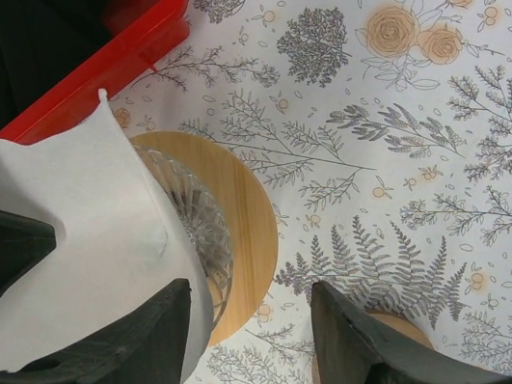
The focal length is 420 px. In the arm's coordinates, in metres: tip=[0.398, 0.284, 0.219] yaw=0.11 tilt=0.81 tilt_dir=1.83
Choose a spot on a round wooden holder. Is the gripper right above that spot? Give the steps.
Round wooden holder: pixel (237, 191)
Where the gripper would land: (271, 260)
Gap right in the image ≈ -0.017 m
Gap up in the image ≈ 0.035 m
Image right, in the arm's axes = (cos(yaw), sin(yaw)) = (cos(0.11), sin(0.11)) = (0.994, 0.110)
Image up, in the arm's axes = (-sin(yaw), cos(yaw)) = (-0.110, 0.994)
Move = gap right × image right + gap up × image up = -0.017 × (0.994, 0.110) + 0.035 × (-0.110, 0.994) = (-0.021, 0.033) m
Target = tip + move = (0.398, 0.284) + (-0.021, 0.033) = (0.377, 0.317) m
Distance to move = √((-0.021)² + 0.033²) = 0.039 m
Lined up (within 0.02 m)? 0.039 ≥ 0.02, so no
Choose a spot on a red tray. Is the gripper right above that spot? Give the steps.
Red tray: pixel (147, 23)
Where the gripper would land: (271, 260)
Gap right in the image ≈ -0.091 m
Gap up in the image ≈ 0.150 m
Image right, in the arm's axes = (cos(yaw), sin(yaw)) = (cos(0.11), sin(0.11)) = (0.994, 0.110)
Image up, in the arm's axes = (-sin(yaw), cos(yaw)) = (-0.110, 0.994)
Move = gap right × image right + gap up × image up = -0.091 × (0.994, 0.110) + 0.150 × (-0.110, 0.994) = (-0.107, 0.139) m
Target = tip + move = (0.398, 0.284) + (-0.107, 0.139) = (0.291, 0.423) m
Distance to move = √((-0.107)² + 0.139²) = 0.175 m
Lined up (within 0.02 m)? 0.175 ≥ 0.02, so no
